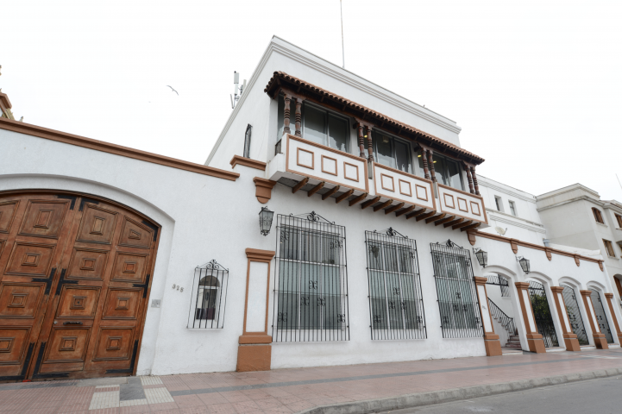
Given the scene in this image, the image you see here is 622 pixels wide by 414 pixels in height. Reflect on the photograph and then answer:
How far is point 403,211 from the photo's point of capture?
1064 cm

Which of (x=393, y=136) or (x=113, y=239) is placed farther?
(x=393, y=136)

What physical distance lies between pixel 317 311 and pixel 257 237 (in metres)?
2.61

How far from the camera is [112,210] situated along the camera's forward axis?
697 centimetres

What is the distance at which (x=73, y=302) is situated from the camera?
6.20 meters

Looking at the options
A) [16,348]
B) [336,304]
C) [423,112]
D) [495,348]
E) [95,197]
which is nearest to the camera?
[16,348]

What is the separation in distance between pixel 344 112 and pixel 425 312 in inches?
280

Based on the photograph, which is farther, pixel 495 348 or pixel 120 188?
pixel 495 348

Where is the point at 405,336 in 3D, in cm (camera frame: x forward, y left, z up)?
(962, -292, -399)

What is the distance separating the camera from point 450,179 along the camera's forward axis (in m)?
13.4

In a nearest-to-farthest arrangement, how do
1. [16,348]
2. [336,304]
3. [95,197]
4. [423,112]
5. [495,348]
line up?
[16,348]
[95,197]
[336,304]
[495,348]
[423,112]

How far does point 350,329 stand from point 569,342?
11.5 metres

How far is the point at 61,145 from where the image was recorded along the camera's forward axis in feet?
21.8

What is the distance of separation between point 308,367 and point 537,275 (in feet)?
40.3

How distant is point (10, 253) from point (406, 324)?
9.93 metres

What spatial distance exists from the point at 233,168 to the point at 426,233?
724cm

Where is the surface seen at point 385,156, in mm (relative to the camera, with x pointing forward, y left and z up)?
(11711, -2780, 1891)

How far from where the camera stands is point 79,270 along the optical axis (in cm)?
637

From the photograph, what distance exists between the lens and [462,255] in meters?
12.1

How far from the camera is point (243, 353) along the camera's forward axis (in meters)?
7.06

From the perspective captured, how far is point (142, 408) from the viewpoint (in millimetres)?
4172

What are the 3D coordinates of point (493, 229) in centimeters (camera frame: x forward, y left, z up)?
(1956, -1139, -143)

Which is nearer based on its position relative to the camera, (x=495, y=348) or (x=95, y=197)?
(x=95, y=197)
